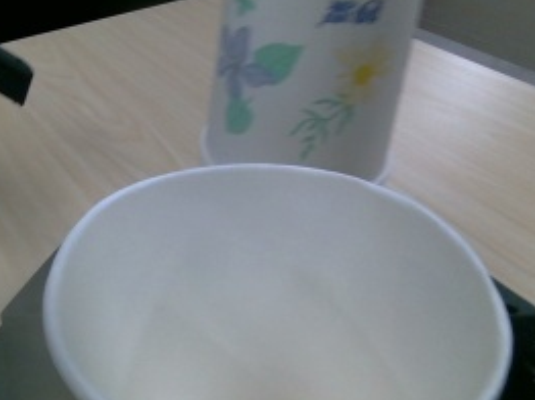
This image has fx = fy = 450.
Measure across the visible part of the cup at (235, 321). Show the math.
Actual size ≈ 6.6 cm
Edge pixels: (43, 321), (507, 321)
Size in the image = 507 − 43 = 464 px
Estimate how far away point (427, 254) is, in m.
0.08
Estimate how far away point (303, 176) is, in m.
0.09
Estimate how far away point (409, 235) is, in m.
0.08
